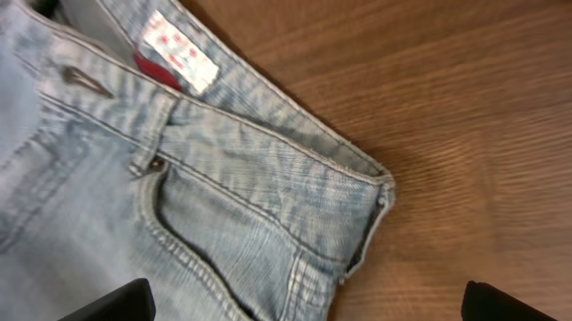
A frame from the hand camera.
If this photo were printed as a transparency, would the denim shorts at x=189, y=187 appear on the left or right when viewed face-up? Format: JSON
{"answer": "left"}

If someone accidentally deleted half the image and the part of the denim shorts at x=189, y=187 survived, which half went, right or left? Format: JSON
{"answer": "right"}

